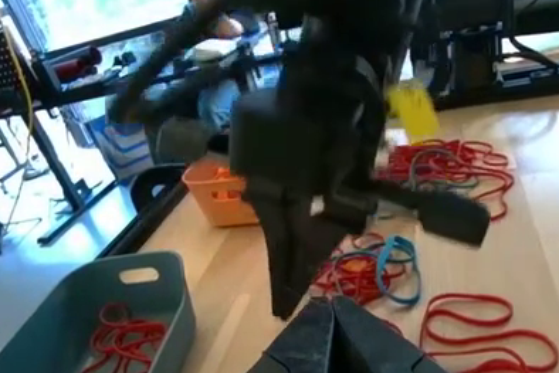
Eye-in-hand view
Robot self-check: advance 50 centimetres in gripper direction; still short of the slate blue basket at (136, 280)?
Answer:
No
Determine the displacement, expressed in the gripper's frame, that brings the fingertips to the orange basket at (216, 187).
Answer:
8.4 centimetres to the left, 5.5 centimetres down, 34.6 centimetres forward
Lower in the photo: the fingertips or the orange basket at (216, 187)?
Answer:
The fingertips
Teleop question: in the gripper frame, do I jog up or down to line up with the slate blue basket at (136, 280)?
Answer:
Down
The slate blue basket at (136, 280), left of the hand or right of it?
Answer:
Left
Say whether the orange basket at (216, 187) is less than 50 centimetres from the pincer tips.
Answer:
Yes
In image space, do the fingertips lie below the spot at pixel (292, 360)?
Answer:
No
